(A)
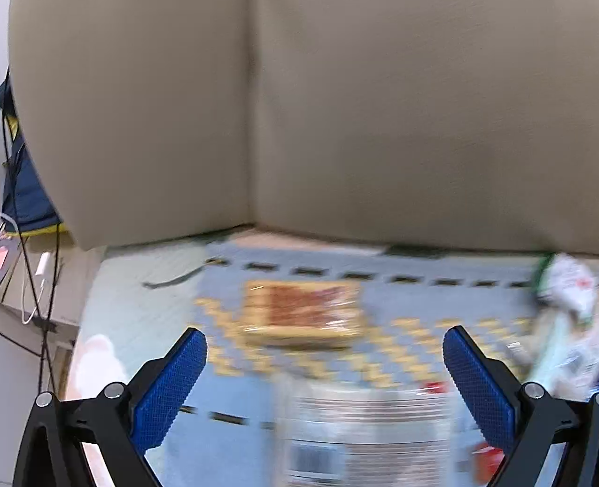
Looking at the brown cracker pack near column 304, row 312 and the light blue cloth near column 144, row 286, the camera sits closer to the brown cracker pack.
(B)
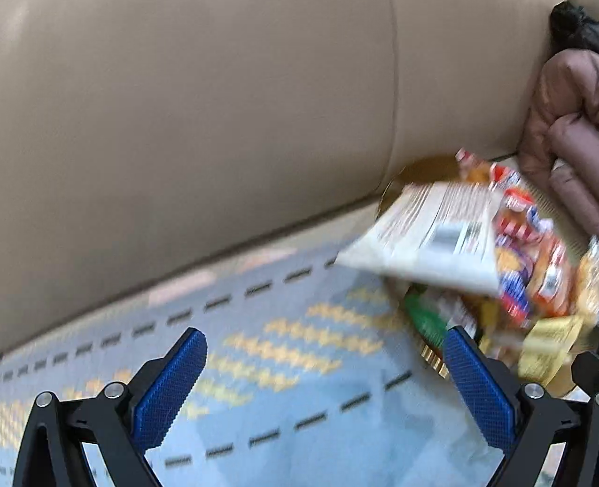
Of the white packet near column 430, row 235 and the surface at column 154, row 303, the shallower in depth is the white packet near column 430, row 235.
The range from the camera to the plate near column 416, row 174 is 282 mm.
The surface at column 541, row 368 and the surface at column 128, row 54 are 378 mm apart.
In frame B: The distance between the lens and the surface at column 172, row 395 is 78 mm.
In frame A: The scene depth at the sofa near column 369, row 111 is 160 mm.
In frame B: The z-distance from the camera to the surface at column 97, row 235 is 206 mm.
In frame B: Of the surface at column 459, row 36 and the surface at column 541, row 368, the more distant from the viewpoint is the surface at column 459, row 36.
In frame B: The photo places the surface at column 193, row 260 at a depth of 278 mm.
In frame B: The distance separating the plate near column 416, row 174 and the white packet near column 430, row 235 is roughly 133 mm.
